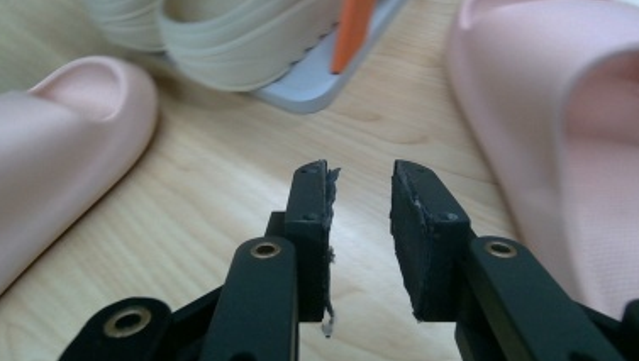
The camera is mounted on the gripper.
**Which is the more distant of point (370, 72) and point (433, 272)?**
I think point (370, 72).

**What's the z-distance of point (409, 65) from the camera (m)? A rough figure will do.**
Maybe 0.25 m.

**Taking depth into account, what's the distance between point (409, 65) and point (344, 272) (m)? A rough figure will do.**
About 0.15 m, straight-line.

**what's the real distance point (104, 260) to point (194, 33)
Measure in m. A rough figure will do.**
About 0.14 m.

